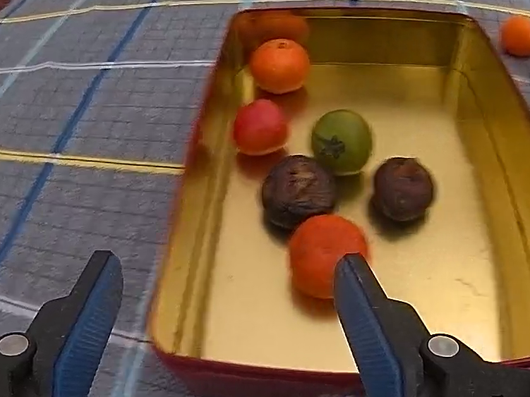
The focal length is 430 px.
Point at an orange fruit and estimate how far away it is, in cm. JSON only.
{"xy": [320, 242], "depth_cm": 17.9}
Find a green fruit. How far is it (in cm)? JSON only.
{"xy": [339, 137], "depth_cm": 22.1}
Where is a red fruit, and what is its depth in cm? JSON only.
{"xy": [260, 128], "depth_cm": 24.2}
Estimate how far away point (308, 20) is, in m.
0.290
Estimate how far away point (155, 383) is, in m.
0.171
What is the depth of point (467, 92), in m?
0.272
